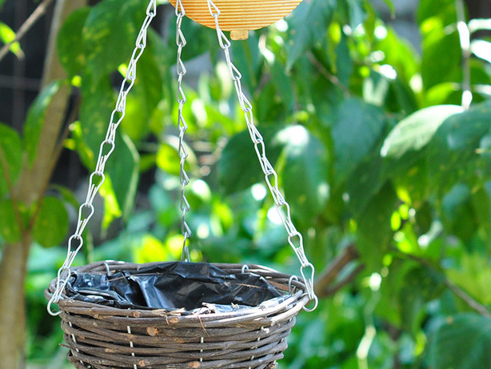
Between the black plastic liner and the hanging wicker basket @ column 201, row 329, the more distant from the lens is the black plastic liner.
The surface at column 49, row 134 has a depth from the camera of 1.90 m.
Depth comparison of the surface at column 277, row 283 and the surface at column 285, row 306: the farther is the surface at column 277, row 283.
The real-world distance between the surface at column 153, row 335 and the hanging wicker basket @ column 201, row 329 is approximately 0.04 m.
